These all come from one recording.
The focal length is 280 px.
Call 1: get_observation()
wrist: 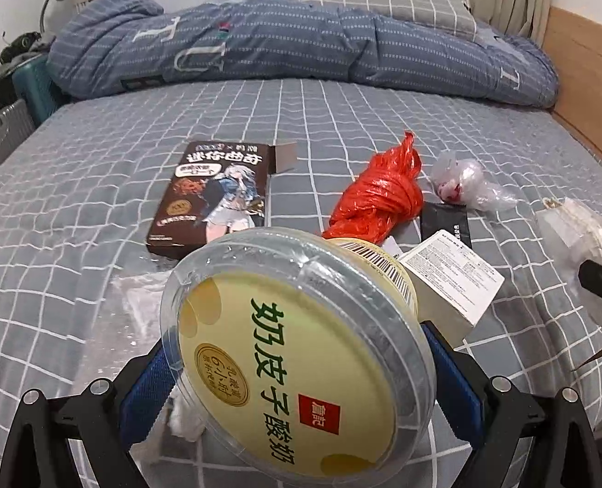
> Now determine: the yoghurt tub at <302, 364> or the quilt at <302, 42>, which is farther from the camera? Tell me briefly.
Probably the quilt.
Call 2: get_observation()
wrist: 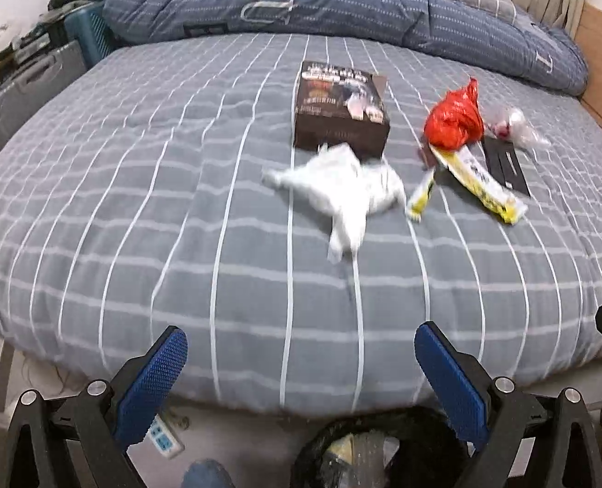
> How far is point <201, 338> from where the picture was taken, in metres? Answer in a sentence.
The camera is 0.167 m from point <201, 338>.
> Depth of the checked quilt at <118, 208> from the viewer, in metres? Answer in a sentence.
The camera is 0.218 m from the checked quilt at <118, 208>.
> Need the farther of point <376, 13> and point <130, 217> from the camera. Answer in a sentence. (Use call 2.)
It's point <376, 13>.
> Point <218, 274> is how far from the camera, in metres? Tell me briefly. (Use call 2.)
Somewhere near 0.178 m.
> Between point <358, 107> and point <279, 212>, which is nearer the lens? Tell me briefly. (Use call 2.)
point <279, 212>
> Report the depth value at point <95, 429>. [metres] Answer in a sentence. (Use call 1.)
I'd say 0.045 m.
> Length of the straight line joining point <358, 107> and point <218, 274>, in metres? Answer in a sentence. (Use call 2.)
It's about 0.196 m.
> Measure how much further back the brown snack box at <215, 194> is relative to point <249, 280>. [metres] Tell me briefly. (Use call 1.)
Approximately 0.151 m.
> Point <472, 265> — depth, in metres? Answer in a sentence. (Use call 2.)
The depth is 0.188 m.
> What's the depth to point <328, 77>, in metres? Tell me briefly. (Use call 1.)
Roughly 0.662 m from the viewpoint.
